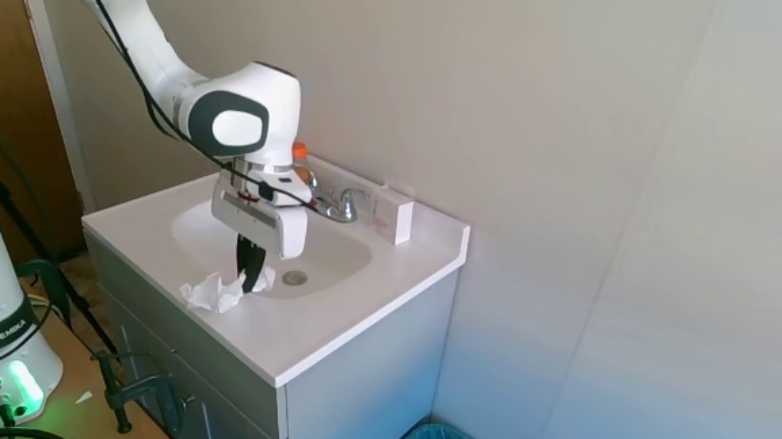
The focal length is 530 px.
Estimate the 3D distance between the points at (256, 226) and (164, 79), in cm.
23.7
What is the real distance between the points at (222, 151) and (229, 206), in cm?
15.8
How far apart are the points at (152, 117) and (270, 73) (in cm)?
18.6
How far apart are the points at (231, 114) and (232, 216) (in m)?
0.20
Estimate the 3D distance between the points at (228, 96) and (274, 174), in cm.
13.1
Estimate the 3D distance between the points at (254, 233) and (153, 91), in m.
0.24
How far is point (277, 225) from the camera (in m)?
0.77
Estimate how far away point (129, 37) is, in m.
0.67
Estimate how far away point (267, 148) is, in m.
0.75
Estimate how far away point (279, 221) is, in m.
0.75
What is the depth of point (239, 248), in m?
0.85
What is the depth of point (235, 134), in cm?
68.8
